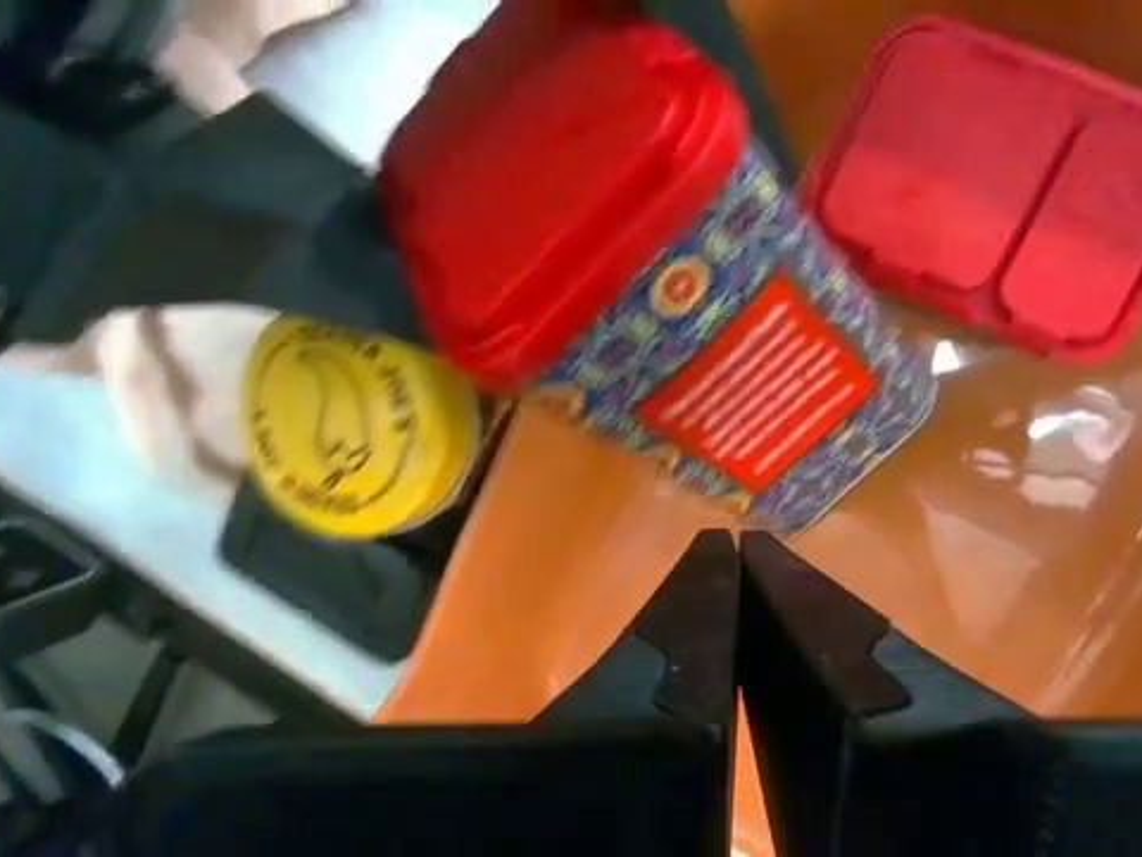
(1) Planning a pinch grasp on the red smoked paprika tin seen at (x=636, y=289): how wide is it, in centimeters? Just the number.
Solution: 4.4
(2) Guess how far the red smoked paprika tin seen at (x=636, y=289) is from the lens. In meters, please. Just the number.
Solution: 0.097
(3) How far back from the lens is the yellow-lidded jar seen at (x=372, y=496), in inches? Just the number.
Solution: 6.9
